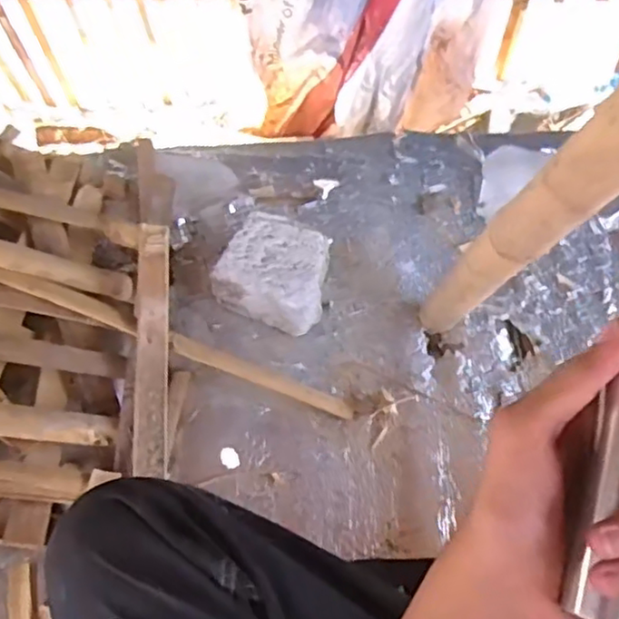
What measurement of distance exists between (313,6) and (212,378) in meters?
0.89

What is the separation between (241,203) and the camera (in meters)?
0.91

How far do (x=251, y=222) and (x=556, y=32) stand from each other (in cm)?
112.3

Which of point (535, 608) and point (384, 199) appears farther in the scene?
point (384, 199)

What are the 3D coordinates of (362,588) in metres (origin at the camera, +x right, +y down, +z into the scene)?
(0.046, 0.241, 0.562)

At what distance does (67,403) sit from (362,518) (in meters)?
0.36

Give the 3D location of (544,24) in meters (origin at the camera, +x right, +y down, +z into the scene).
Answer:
(0.555, -0.673, 1.542)

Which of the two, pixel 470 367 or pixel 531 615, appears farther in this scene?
pixel 470 367

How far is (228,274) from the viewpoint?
77.4 centimetres

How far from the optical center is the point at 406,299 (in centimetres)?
84.0

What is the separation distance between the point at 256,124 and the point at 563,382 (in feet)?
4.79

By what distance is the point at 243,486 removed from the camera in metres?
0.72

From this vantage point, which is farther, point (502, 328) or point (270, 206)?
point (270, 206)

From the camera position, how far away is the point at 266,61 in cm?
147.4

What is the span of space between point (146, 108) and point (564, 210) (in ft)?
5.37

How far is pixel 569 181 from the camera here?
428 millimetres

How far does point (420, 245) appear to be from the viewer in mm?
878

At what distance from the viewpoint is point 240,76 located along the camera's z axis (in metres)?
1.74

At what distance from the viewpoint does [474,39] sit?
1.36 m

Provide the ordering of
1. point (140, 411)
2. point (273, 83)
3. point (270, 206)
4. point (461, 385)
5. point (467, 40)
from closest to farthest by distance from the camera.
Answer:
point (140, 411)
point (461, 385)
point (270, 206)
point (467, 40)
point (273, 83)

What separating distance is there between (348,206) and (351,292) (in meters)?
0.14

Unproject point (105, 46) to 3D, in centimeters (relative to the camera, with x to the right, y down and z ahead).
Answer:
(-52.4, -67.5, 167.6)

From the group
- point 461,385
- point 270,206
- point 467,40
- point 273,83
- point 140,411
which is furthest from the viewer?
point 273,83
